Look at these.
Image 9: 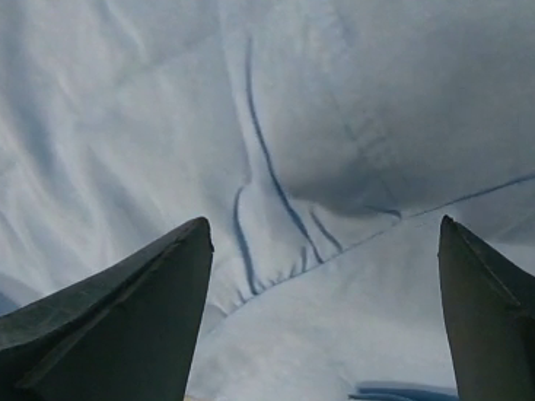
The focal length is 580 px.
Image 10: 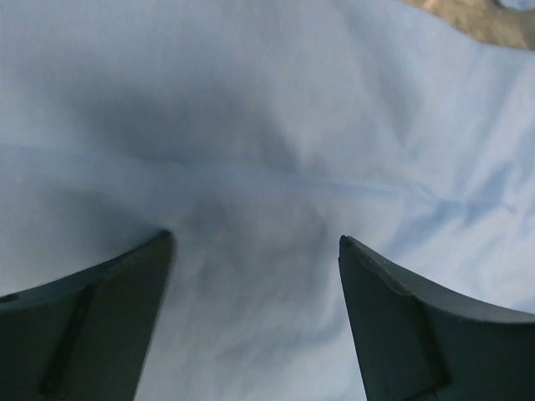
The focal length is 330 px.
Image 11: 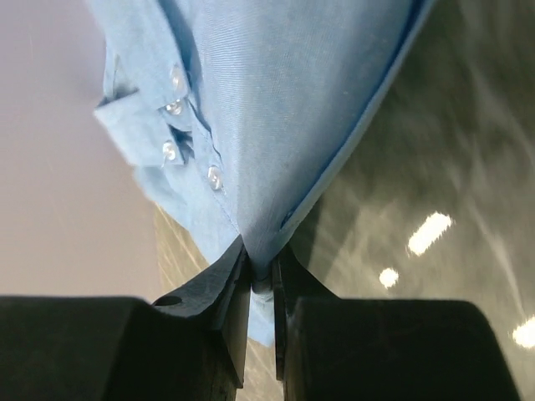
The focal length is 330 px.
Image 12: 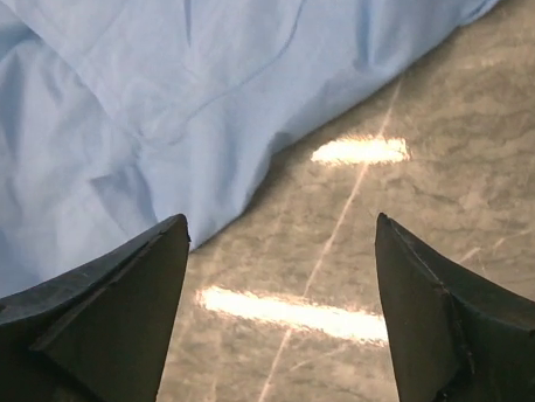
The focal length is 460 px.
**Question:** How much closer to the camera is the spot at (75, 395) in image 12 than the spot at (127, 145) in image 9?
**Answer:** 12.6 centimeters.

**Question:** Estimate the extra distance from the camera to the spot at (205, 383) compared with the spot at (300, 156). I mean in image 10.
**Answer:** 3.3 centimeters.

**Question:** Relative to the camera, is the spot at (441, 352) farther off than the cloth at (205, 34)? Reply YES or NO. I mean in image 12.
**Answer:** NO.

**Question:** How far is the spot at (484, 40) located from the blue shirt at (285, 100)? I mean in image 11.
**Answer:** 6.0 centimeters.

